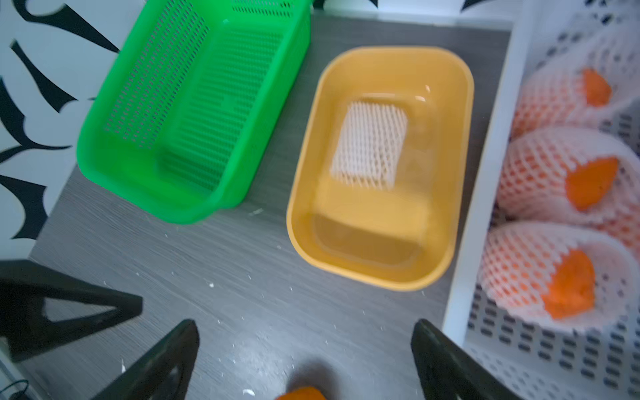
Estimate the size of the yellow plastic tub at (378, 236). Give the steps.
Real size ~ 24.3 cm
Edge pixels: (364, 282), (394, 47)
Size in pixels = sqrt((394 - 364)**2 + (282 - 47)**2) = 237 px
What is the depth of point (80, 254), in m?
0.409
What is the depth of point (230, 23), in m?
0.418
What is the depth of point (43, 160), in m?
0.469
